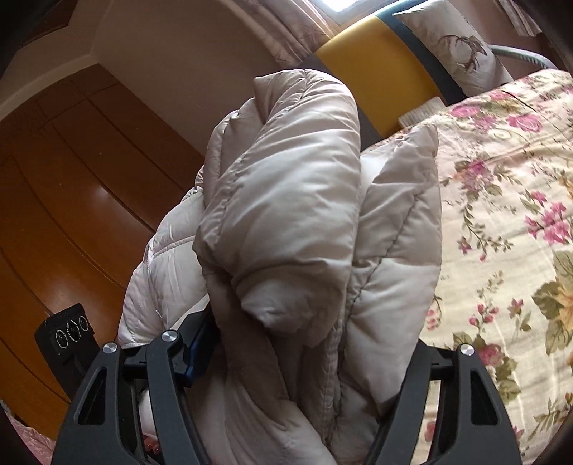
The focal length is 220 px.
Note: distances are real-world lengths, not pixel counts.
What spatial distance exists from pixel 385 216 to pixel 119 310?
1.271m

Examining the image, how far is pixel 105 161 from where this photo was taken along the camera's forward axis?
0.959m

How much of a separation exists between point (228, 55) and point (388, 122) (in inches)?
39.62

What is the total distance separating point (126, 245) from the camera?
0.997 m

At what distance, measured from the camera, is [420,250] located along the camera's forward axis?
6.5 centimetres

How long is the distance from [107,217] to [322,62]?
1354 mm

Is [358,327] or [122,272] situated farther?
[122,272]

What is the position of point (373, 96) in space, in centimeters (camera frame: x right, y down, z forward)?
(37.0, -61.0, 73.4)

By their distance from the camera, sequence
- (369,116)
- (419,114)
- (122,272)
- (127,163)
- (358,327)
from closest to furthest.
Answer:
(358,327), (419,114), (369,116), (122,272), (127,163)

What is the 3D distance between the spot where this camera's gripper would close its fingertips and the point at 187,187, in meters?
1.485

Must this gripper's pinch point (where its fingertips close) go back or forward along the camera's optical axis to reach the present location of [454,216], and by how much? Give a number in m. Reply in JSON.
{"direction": "forward", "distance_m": 0.041}

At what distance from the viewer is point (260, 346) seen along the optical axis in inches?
2.76

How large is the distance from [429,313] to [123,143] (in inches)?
65.80

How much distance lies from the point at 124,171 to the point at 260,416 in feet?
4.903

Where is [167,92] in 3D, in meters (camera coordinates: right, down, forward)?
(-0.870, -1.094, 1.181)

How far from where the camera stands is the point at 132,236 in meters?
1.035

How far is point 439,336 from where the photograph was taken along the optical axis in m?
0.115

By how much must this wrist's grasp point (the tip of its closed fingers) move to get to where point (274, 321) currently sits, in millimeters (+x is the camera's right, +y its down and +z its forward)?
(-4, -14, -70)

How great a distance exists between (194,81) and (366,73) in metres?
1.113

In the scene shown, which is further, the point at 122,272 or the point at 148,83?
the point at 148,83

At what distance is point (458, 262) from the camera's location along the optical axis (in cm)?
14.1

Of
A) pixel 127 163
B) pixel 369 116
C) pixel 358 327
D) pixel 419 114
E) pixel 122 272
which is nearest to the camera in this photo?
pixel 358 327

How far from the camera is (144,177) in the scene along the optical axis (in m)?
1.157

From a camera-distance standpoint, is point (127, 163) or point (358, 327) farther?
point (127, 163)

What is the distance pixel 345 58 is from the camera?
683 mm

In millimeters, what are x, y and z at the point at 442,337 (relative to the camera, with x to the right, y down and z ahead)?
(107, 66, 113)

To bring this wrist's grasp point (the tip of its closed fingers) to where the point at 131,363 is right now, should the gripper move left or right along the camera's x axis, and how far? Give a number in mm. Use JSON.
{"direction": "left", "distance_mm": 58}
